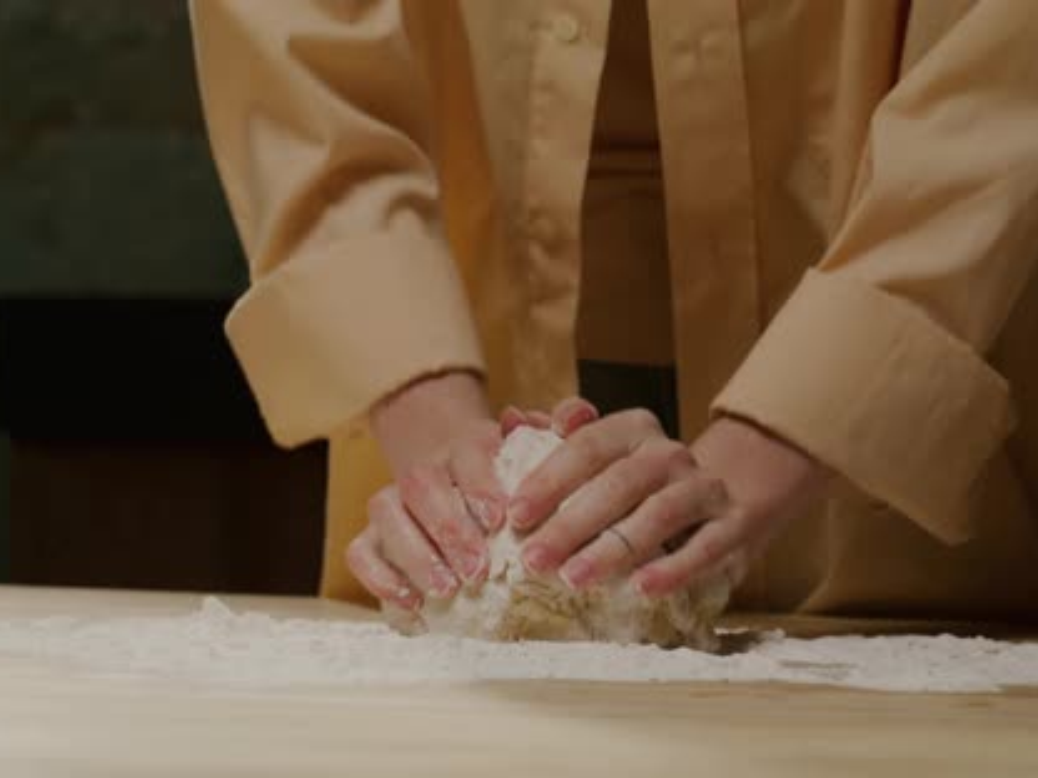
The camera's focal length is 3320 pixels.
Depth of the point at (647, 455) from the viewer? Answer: Approximately 5.5 ft.
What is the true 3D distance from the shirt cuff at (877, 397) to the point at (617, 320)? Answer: Best guess: 1.1 ft.
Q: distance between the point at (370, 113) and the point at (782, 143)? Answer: Approximately 0.8 ft.
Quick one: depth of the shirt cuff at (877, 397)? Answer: The camera is 5.7 ft from the shirt cuff at (877, 397).
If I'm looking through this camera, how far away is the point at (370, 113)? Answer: About 6.4 ft from the camera.
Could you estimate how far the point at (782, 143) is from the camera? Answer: 6.4 ft, roughly.
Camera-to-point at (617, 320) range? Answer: Estimated at 6.7 ft.
